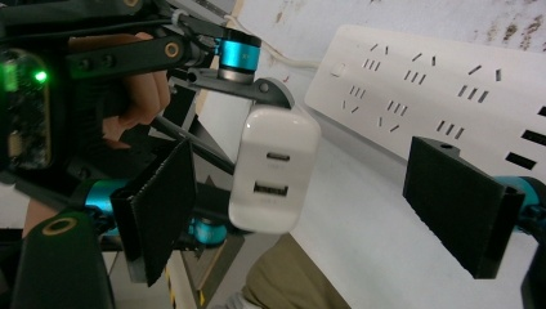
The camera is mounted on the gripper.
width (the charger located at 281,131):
31 millimetres
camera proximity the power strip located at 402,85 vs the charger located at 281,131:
the charger
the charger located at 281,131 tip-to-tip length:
53 millimetres
